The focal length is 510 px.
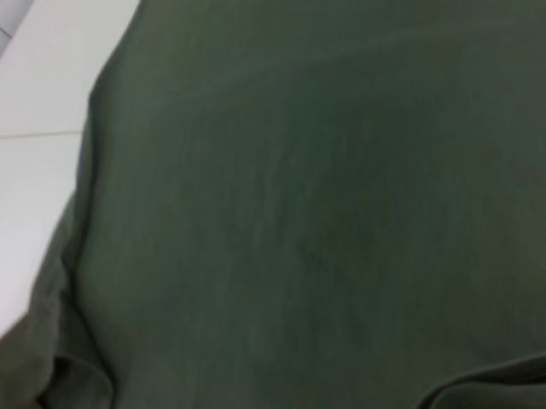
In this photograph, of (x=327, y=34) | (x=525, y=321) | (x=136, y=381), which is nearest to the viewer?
(x=525, y=321)

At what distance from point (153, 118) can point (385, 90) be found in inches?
8.76

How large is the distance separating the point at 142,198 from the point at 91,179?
78 mm

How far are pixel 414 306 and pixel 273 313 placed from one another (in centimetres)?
8.8

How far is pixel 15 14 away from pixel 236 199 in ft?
1.854

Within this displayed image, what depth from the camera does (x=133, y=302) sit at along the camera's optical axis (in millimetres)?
383

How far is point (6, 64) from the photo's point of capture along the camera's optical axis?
0.695 m

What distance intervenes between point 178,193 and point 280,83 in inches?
4.82

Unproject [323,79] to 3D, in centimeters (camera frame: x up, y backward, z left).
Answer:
(9.8, -40.0, -3.5)

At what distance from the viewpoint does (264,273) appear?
341 millimetres

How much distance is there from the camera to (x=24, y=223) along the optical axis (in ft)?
1.646

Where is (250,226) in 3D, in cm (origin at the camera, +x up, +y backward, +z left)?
(-1.4, -36.5, 2.0)

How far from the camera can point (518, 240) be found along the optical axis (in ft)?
0.898

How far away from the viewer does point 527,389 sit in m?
0.240

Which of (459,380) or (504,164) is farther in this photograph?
(504,164)

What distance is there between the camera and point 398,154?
335mm

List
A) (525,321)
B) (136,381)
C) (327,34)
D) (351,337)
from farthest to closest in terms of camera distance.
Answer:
1. (327,34)
2. (136,381)
3. (351,337)
4. (525,321)

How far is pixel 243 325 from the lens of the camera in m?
0.330

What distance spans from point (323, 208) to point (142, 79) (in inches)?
10.86

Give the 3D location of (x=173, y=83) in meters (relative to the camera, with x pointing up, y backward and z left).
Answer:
(0.117, -0.493, 0.099)

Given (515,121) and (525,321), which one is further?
(515,121)

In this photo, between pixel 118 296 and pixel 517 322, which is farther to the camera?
pixel 118 296

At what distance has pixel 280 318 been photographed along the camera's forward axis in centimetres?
31.9
